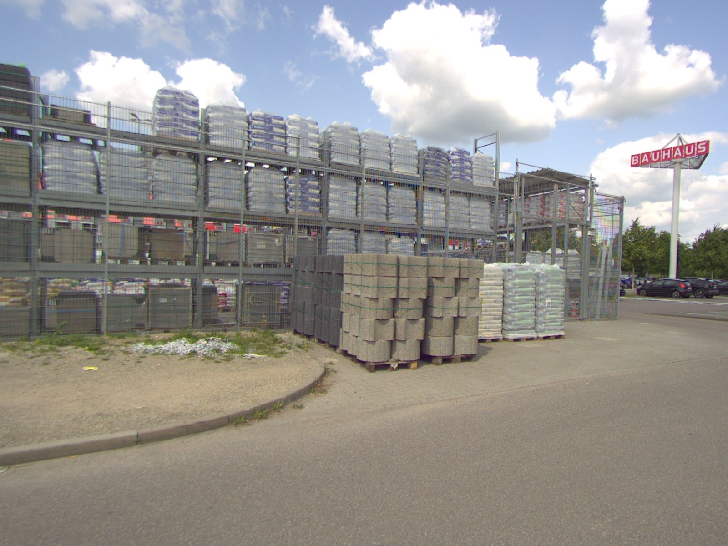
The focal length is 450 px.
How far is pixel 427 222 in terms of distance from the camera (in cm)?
1221

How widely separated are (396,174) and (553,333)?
5.49 m

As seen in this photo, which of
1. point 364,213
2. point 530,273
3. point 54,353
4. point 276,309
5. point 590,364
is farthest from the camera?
point 364,213

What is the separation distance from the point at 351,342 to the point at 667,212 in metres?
78.5

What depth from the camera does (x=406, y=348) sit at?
21.8ft

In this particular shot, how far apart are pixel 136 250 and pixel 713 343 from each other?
12477 mm

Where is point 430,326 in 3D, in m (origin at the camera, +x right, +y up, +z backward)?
(1.06, -0.82, -7.06)

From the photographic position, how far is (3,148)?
779 cm

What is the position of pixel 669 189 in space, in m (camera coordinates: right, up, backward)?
(47.74, 12.58, -68.26)

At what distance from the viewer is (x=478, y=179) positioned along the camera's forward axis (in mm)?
13173

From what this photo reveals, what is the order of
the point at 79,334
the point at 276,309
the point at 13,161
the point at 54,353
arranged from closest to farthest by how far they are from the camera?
the point at 54,353 < the point at 79,334 < the point at 13,161 < the point at 276,309

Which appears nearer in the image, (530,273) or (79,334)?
(79,334)

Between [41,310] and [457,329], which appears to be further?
[41,310]

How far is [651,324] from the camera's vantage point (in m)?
12.6

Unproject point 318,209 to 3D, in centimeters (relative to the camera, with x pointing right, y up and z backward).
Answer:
(-109, 148, -1091)

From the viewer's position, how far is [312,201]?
1074 centimetres

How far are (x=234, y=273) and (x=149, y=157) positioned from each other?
2.74 m

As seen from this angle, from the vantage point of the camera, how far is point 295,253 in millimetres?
9437

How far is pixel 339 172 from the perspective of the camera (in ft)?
36.6

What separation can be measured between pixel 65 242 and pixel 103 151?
1766 millimetres

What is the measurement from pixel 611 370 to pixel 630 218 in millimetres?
36329

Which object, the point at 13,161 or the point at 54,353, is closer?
the point at 54,353

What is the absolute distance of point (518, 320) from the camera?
965 cm
